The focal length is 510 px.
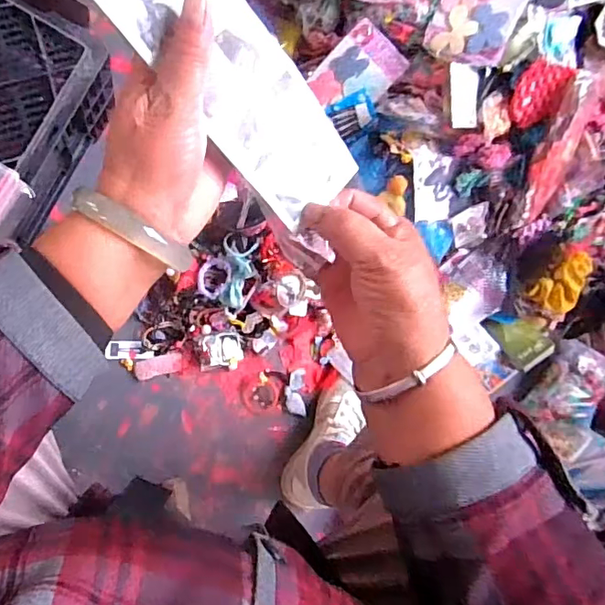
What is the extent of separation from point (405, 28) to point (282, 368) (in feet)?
1.680

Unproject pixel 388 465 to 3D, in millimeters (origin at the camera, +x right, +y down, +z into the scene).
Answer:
(46, 99, 329)

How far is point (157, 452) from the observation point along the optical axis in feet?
2.497

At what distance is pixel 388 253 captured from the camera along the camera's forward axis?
0.298 m

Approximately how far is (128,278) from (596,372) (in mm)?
835

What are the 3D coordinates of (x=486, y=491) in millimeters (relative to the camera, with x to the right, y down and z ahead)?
(91, 99, 298)

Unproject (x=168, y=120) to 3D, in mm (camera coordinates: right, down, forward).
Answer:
(-66, -89, 237)

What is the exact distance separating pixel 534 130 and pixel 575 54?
0.319 feet

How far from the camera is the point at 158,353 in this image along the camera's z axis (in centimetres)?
74.7

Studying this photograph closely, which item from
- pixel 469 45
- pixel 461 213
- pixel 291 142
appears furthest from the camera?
pixel 461 213

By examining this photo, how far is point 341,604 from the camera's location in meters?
0.282

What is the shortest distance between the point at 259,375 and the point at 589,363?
0.506 m

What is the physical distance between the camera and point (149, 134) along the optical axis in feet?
0.773

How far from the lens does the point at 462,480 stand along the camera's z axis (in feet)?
0.993

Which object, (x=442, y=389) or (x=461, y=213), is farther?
(x=461, y=213)

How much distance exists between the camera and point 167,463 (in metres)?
0.766

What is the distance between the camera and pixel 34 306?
224mm

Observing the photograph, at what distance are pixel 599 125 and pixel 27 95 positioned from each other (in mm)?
774

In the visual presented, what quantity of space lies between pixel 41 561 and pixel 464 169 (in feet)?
2.504

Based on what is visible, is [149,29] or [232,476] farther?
[232,476]

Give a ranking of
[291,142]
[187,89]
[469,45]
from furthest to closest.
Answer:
[469,45] > [291,142] > [187,89]

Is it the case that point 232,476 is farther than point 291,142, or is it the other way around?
point 232,476

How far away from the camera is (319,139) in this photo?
0.302m
